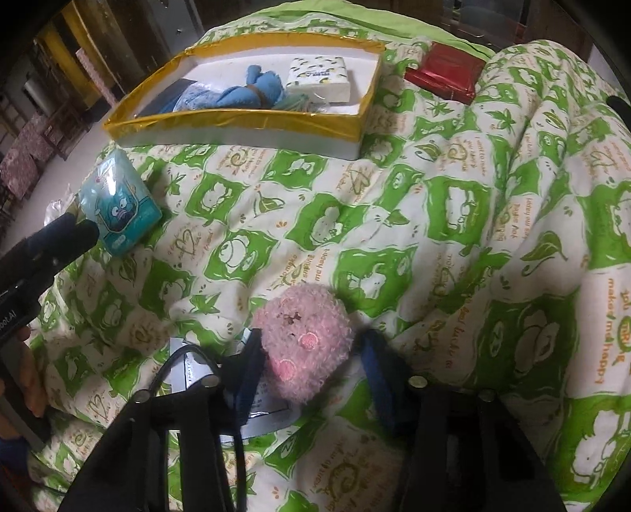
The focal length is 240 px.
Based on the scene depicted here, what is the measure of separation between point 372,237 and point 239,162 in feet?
0.388

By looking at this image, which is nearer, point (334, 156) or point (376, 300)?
point (376, 300)

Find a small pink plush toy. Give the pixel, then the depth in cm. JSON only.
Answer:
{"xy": [305, 342], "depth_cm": 9.4}

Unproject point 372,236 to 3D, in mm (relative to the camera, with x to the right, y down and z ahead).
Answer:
(32, -19, 124)

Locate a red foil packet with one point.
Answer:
[443, 73]

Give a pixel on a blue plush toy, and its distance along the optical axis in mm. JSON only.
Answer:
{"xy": [252, 88], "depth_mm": 154}

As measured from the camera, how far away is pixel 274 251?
0.141 metres

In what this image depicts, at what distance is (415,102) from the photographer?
16.7cm

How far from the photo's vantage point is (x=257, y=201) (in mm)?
156

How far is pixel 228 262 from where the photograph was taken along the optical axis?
0.143m

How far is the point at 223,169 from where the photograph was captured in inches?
6.56

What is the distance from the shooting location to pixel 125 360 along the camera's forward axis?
121 mm

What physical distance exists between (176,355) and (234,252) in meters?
0.072

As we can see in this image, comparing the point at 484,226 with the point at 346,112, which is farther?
the point at 346,112

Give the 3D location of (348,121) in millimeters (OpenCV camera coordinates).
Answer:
(22, -91, 125)

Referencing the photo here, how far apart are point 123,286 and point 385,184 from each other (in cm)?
20.4

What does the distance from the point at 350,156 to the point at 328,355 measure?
133 mm

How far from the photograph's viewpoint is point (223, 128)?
15.3 centimetres

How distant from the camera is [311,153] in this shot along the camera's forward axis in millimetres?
163

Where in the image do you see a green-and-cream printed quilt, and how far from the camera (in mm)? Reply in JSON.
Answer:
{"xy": [394, 221], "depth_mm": 117}

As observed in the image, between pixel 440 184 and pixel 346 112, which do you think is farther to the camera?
pixel 346 112
